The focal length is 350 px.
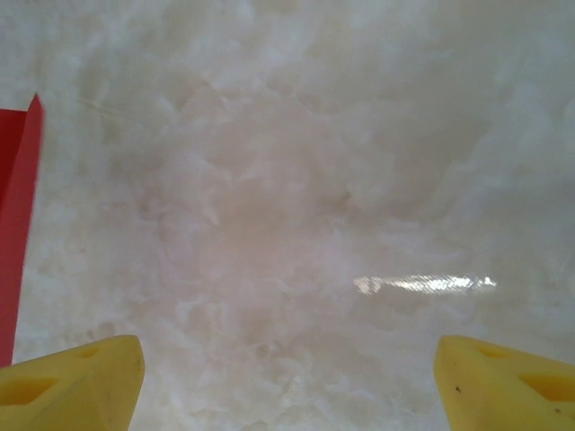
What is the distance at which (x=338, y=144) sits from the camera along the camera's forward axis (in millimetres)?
182

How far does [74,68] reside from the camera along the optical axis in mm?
333

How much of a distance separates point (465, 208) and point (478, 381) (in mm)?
91

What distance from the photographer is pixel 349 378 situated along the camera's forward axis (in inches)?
6.57

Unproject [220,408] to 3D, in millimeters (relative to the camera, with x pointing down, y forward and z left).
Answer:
(110, 205, 39)

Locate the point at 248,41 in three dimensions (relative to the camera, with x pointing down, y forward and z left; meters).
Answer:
(-0.112, 0.221, 0.025)

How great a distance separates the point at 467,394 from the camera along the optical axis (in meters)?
0.08

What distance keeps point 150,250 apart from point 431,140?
0.20 metres

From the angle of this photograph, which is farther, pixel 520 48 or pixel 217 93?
pixel 217 93

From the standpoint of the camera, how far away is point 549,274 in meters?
0.13

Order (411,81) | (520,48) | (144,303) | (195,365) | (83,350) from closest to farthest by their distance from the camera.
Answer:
1. (83,350)
2. (520,48)
3. (411,81)
4. (195,365)
5. (144,303)

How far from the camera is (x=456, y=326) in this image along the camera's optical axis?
14.6 cm

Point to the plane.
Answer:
[13, 225]

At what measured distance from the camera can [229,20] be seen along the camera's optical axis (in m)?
0.23

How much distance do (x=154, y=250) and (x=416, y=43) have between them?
0.670ft

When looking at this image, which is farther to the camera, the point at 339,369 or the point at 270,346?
the point at 270,346

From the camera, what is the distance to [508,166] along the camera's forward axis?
14.2 cm
